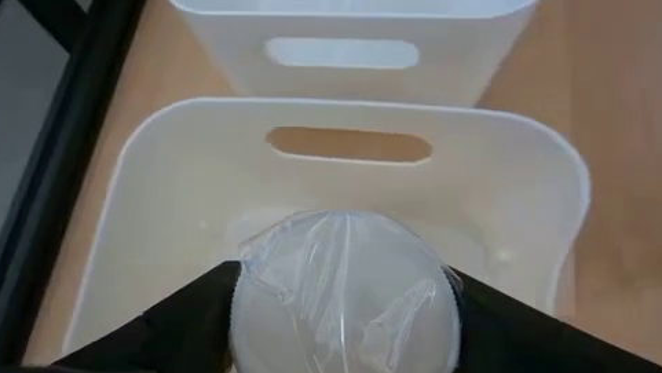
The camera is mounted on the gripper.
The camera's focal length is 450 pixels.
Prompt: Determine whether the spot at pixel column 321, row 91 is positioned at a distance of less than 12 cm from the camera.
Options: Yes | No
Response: No

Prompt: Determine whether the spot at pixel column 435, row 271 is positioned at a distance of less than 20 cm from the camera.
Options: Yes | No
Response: Yes

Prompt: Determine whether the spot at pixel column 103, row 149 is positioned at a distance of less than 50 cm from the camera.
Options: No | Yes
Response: Yes

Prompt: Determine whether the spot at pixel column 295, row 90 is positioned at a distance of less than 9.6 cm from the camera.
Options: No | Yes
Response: No

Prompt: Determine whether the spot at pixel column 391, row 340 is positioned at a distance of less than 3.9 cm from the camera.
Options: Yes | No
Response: No

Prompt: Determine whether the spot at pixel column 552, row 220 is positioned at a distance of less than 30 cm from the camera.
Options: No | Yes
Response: Yes

